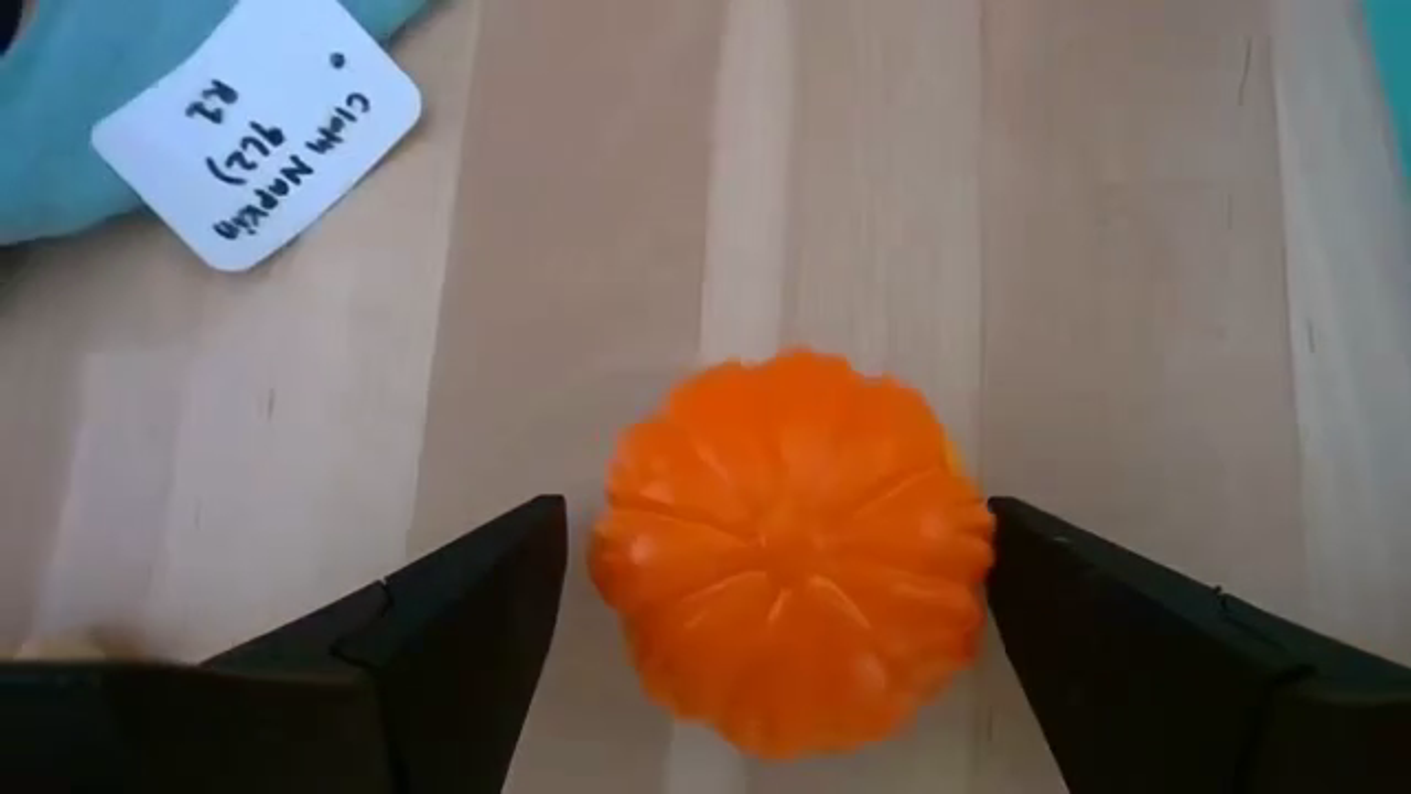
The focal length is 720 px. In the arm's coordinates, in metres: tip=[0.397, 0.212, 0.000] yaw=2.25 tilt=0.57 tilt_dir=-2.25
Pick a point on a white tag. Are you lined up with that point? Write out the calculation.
White tag: pixel (243, 144)
Where the gripper would land: (778, 529)
Gap right in the picture ≈ -0.095 m
Gap up in the picture ≈ 0.069 m
Picture right, in the arm's axes = (cos(yaw), sin(yaw)) = (cos(2.25), sin(2.25)) = (-0.628, 0.778)
Picture up, in the arm's axes = (-sin(yaw), cos(yaw)) = (-0.778, -0.628)
Move = gap right × picture right + gap up × picture up = -0.095 × (-0.628, 0.778) + 0.069 × (-0.778, -0.628) = (0.006, -0.117) m
Goal = tip + move = (0.397, 0.212) + (0.006, -0.117) = (0.403, 0.095) m
Distance to move = √(0.006² + (-0.117)²) = 0.117 m
Lined up (within 0.02 m)? 0.117 ≥ 0.02, so no
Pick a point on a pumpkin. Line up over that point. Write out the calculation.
Pumpkin: pixel (790, 550)
Where the gripper would land: (778, 529)
Gap right in the picture ≈ 0.002 m
Gap up in the picture ≈ -0.003 m
Picture right, in the arm's axes = (cos(yaw), sin(yaw)) = (cos(2.25), sin(2.25)) = (-0.628, 0.778)
Picture up, in the arm's axes = (-sin(yaw), cos(yaw)) = (-0.778, -0.628)
Move = gap right × picture right + gap up × picture up = 0.002 × (-0.628, 0.778) + (-0.003) × (-0.778, -0.628) = (0.001, 0.003) m
Goal = tip + move = (0.397, 0.212) + (0.001, 0.003) = (0.398, 0.215) m
Distance to move = √(0.001² + 0.003²) = 0.003 m
Already lined up (within 0.02 m)? 0.003 < 0.02, so yes
